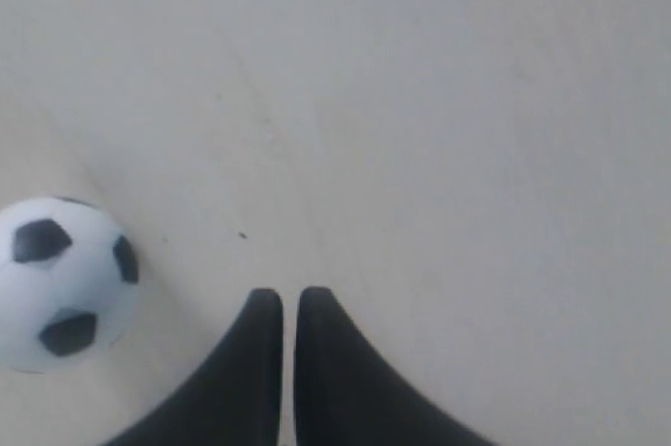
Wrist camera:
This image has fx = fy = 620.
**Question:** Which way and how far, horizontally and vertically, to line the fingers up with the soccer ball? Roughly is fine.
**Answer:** 5 cm left / 2 cm up

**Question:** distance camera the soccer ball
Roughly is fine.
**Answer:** 11 cm

